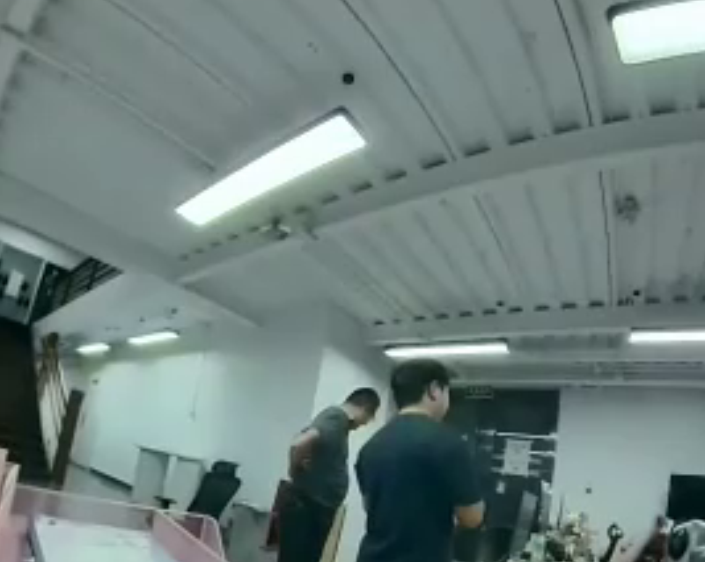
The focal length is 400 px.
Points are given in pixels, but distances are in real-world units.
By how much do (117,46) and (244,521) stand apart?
354.3cm

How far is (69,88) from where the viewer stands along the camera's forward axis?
1852 millimetres

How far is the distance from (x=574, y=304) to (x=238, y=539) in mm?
3602

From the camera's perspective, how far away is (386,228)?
3003 millimetres

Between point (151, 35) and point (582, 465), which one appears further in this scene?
point (582, 465)

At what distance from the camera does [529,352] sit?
4392 mm

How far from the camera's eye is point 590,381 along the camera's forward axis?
14.711ft

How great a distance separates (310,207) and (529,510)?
257.2 cm

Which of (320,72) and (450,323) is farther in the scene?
(450,323)

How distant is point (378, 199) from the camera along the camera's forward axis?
252.7 centimetres

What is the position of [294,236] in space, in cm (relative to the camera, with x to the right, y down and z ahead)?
(-37.8, -30.7, 273.8)

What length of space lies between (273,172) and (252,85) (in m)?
0.480

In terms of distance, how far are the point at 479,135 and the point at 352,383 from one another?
275.7 cm

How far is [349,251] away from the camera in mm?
3328

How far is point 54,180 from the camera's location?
2.524 metres

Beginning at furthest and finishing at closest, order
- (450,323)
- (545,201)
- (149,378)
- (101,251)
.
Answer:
1. (149,378)
2. (450,323)
3. (101,251)
4. (545,201)

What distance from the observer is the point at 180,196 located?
2.770m

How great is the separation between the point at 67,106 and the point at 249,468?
11.313ft

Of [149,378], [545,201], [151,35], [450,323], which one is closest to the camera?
[151,35]

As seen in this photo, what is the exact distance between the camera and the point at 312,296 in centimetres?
411.2

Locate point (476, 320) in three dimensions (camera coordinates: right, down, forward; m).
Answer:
(1.200, 0.348, 3.984)

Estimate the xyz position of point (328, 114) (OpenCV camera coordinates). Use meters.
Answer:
(-0.074, -0.677, 1.671)

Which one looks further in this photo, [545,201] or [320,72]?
[545,201]
